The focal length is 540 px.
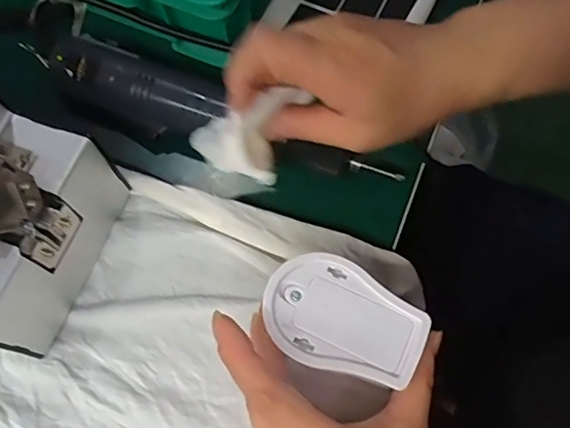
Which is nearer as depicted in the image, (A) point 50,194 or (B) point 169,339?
(A) point 50,194

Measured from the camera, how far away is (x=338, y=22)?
0.878 ft

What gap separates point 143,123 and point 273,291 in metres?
0.170

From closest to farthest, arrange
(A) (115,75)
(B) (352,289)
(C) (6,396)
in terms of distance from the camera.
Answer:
1. (B) (352,289)
2. (C) (6,396)
3. (A) (115,75)

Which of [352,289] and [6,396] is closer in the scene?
[352,289]

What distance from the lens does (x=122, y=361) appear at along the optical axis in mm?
343

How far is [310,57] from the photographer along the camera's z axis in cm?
25.3

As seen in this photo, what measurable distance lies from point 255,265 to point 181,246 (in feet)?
0.176

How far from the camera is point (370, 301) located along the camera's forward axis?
0.299 m

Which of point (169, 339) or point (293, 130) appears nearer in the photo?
point (293, 130)

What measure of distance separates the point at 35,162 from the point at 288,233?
0.160 metres

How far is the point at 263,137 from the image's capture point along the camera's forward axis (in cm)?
31.0

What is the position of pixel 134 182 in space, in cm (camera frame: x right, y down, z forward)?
(-10.6, -2.2, 37.9)

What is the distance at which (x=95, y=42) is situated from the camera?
0.394 metres

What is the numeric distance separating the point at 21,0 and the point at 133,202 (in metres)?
0.218

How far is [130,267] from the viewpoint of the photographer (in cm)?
36.5

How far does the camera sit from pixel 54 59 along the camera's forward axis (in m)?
0.392

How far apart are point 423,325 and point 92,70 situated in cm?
28.7

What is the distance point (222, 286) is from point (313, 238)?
7.0 cm

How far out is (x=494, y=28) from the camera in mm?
277

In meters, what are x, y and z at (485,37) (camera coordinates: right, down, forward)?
(0.103, -0.090, 0.274)

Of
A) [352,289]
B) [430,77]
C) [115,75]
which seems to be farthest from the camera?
[115,75]

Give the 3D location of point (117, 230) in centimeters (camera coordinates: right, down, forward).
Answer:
(-11.5, 1.1, 36.8)
